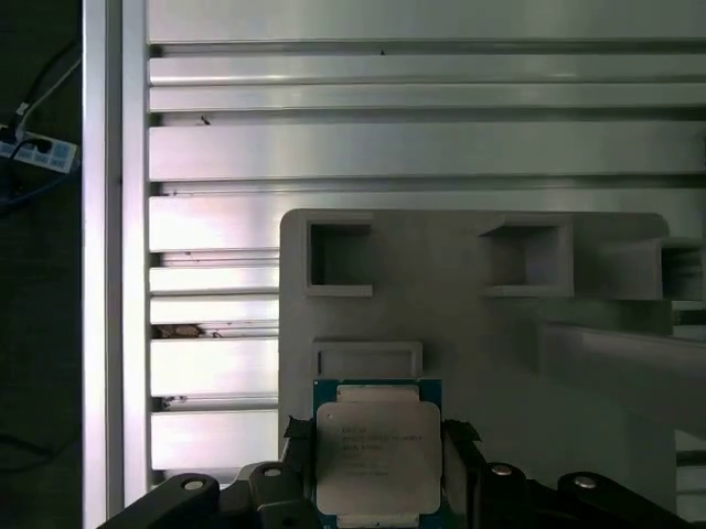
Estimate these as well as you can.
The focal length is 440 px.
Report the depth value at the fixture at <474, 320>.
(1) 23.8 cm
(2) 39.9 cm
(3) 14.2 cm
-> 1
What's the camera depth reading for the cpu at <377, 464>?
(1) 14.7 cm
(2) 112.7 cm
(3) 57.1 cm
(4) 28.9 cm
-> 1
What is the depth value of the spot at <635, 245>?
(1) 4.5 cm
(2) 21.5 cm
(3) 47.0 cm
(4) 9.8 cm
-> 2
